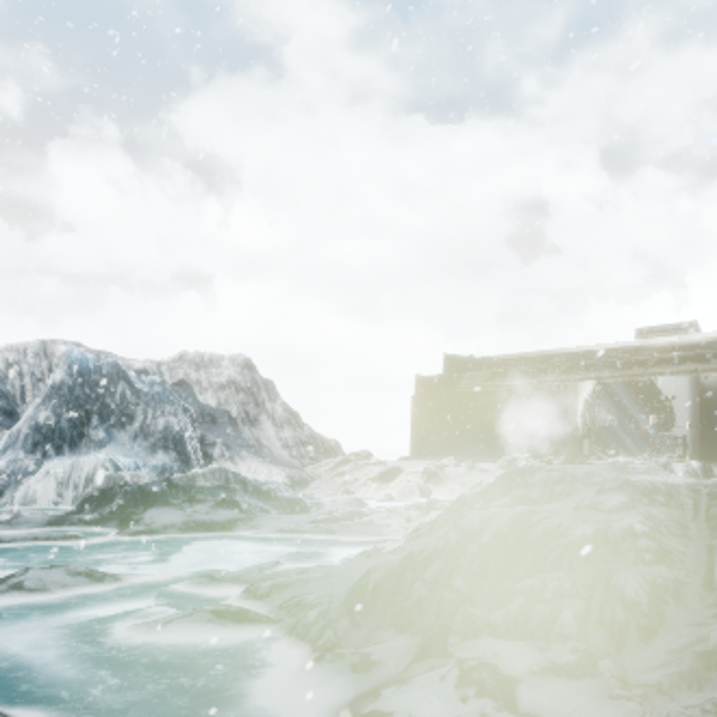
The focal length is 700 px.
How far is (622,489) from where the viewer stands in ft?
19.0

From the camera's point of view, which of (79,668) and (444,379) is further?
(444,379)

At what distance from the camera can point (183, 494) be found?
1544cm

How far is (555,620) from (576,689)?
2.52 ft

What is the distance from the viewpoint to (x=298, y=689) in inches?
186

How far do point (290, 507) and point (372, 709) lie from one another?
41.3 feet

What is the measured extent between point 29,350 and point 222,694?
27.7m

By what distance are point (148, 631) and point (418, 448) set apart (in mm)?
24147

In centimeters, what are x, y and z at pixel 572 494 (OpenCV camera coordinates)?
(214, 138, 658)

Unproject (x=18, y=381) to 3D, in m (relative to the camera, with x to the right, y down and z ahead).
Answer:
(-12.75, 1.19, 28.25)

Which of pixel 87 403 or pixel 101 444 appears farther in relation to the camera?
pixel 87 403

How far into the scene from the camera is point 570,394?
948 inches

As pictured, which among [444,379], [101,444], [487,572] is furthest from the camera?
[444,379]

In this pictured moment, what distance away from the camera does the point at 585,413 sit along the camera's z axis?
76.3 ft

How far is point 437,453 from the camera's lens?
29.0m

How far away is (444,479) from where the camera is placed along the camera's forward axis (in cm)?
2177

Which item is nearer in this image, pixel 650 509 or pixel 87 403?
pixel 650 509

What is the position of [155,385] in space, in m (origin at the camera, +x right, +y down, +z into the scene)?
(-7.42, 1.29, 27.07)

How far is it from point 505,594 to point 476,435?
74.7ft

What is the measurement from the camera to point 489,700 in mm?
3648

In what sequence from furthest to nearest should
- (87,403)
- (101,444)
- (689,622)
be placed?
(87,403)
(101,444)
(689,622)

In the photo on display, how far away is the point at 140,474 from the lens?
623 inches

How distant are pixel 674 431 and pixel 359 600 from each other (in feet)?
59.1
